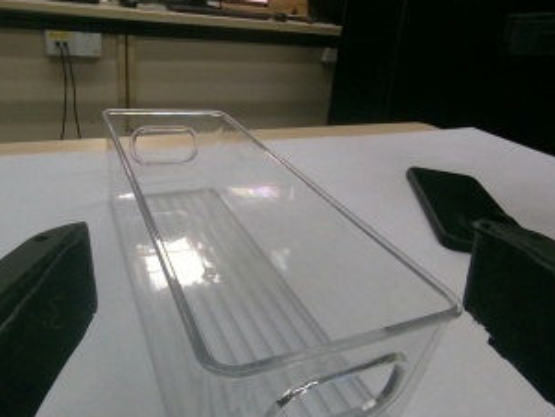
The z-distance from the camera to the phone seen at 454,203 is 393 mm.
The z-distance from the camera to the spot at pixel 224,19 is 1206 mm.
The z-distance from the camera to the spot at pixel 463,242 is 335 mm.
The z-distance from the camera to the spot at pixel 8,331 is 58 mm.
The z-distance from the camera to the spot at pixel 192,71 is 1583 mm.
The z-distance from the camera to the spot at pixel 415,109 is 1491 mm.
